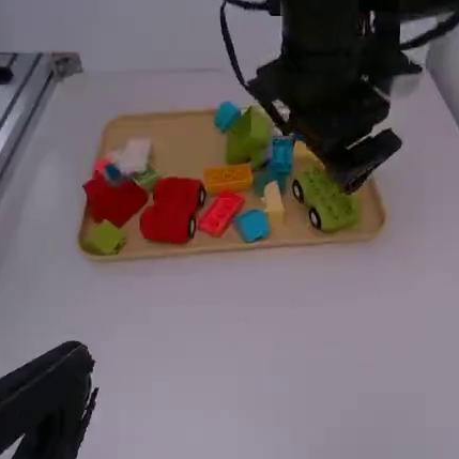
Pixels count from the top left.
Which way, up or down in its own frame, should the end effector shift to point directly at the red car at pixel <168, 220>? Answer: To aim directly at the red car at pixel <168, 220>, the end effector must shift, in its own frame, down.
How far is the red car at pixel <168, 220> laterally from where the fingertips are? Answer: For the red car at pixel <168, 220>: 0.147m to the left.
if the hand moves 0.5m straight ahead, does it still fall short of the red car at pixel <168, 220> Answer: No
